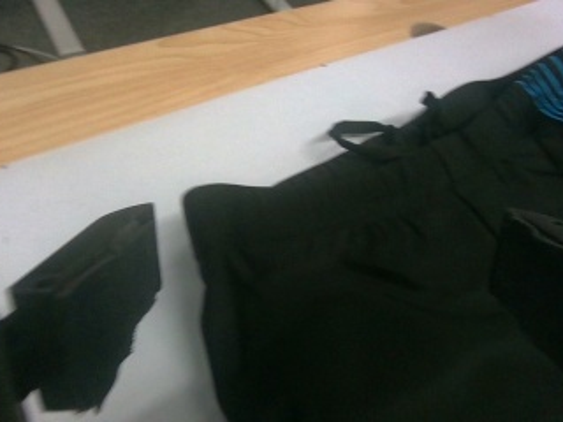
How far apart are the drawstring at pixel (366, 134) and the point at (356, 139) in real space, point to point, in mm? 9 mm.
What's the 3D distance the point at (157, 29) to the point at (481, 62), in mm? 1191 mm.
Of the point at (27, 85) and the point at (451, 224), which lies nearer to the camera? The point at (451, 224).
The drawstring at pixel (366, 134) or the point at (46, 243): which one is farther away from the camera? The drawstring at pixel (366, 134).
